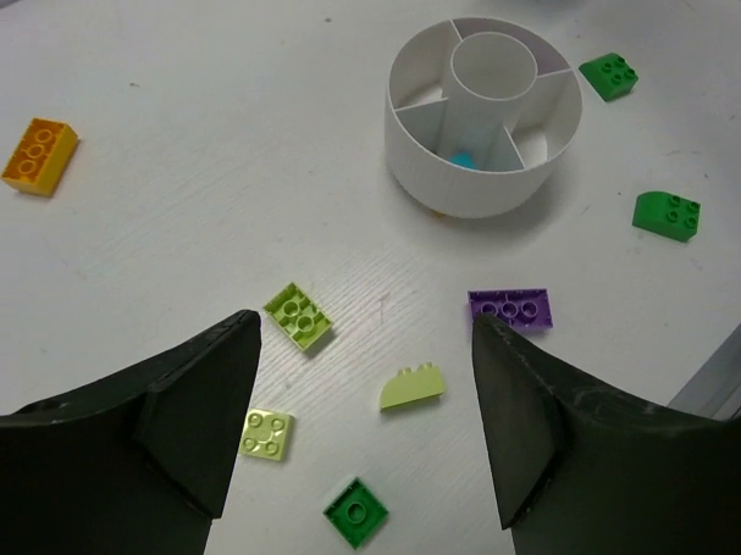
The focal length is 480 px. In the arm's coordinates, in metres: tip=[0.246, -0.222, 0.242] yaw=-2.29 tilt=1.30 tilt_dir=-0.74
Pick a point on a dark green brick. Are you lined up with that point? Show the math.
Dark green brick: at (357, 510)
Spot straight below the gripper: (357, 411)
Gap right in the picture: about 0.001 m
Gap up in the picture: about -0.066 m
Picture right, in the arm's axes = (cos(yaw), sin(yaw)) = (cos(-2.29), sin(-2.29)) = (-0.659, -0.752)
Picture up, in the arm's axes = (-sin(yaw), cos(yaw)) = (0.752, -0.659)
Move = gap right * picture right + gap up * picture up = 0.001 * (-0.659, -0.752) + (-0.066) * (0.752, -0.659) = (-0.050, 0.043) m
Target = tip + move = (0.246, -0.222) + (-0.050, 0.043) = (0.196, -0.179) m
Length of the move = sqrt((-0.050)^2 + 0.043^2) = 0.066 m
Lined up (within 0.02 m)? 0.066 >= 0.02, so no
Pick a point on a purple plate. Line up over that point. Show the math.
Purple plate: at (510, 309)
Spot straight below the gripper: (357, 411)
Gap right in the picture: about 0.119 m
Gap up in the picture: about 0.077 m
Picture right, in the arm's axes = (cos(yaw), sin(yaw)) = (cos(-2.29), sin(-2.29)) = (-0.659, -0.752)
Picture up, in the arm's axes = (-sin(yaw), cos(yaw)) = (0.752, -0.659)
Move = gap right * picture right + gap up * picture up = 0.119 * (-0.659, -0.752) + 0.077 * (0.752, -0.659) = (-0.021, -0.140) m
Target = tip + move = (0.246, -0.222) + (-0.021, -0.140) = (0.225, -0.362) m
Length of the move = sqrt((-0.021)^2 + (-0.140)^2) = 0.142 m
Lined up before moving (within 0.02 m)? 0.142 >= 0.02, so no
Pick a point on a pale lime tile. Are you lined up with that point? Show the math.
Pale lime tile: at (266, 434)
Spot straight below the gripper: (357, 411)
Gap right in the picture: about -0.064 m
Gap up in the picture: about -0.018 m
Picture right, in the arm's axes = (cos(yaw), sin(yaw)) = (cos(-2.29), sin(-2.29)) = (-0.659, -0.752)
Picture up, in the arm's axes = (-sin(yaw), cos(yaw)) = (0.752, -0.659)
Move = gap right * picture right + gap up * picture up = -0.064 * (-0.659, -0.752) + (-0.018) * (0.752, -0.659) = (0.029, 0.060) m
Target = tip + move = (0.246, -0.222) + (0.029, 0.060) = (0.275, -0.162) m
Length of the move = sqrt(0.029^2 + 0.060^2) = 0.067 m
Lined up (within 0.02 m)? 0.067 >= 0.02, so no
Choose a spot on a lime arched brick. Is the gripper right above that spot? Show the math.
Lime arched brick: at (412, 388)
Spot straight below the gripper: (357, 411)
Gap right in the picture: about 0.038 m
Gap up in the picture: about 0.013 m
Picture right, in the arm's axes = (cos(yaw), sin(yaw)) = (cos(-2.29), sin(-2.29)) = (-0.659, -0.752)
Picture up, in the arm's axes = (-sin(yaw), cos(yaw)) = (0.752, -0.659)
Move = gap right * picture right + gap up * picture up = 0.038 * (-0.659, -0.752) + 0.013 * (0.752, -0.659) = (-0.015, -0.037) m
Target = tip + move = (0.246, -0.222) + (-0.015, -0.037) = (0.231, -0.259) m
Length of the move = sqrt((-0.015)^2 + (-0.037)^2) = 0.040 m
Lined up (within 0.02 m)? 0.040 >= 0.02, so no
